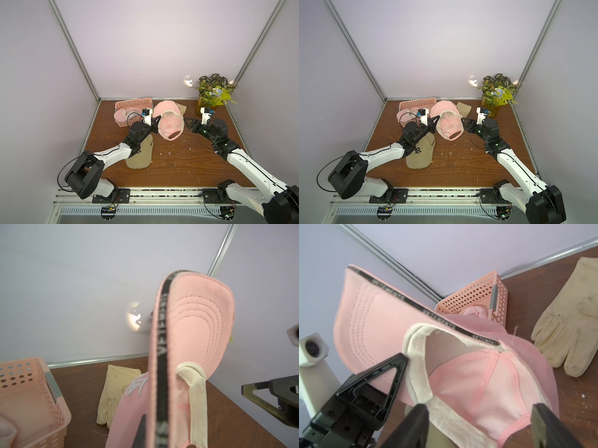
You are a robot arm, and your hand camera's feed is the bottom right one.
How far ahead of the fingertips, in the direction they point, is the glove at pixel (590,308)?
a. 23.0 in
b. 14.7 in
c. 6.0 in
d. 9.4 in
d
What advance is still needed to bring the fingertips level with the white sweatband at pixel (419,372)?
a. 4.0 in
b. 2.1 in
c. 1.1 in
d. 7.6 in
a
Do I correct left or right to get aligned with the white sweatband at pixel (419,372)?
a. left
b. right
a
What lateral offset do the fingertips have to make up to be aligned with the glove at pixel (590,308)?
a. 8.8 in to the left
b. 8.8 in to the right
b
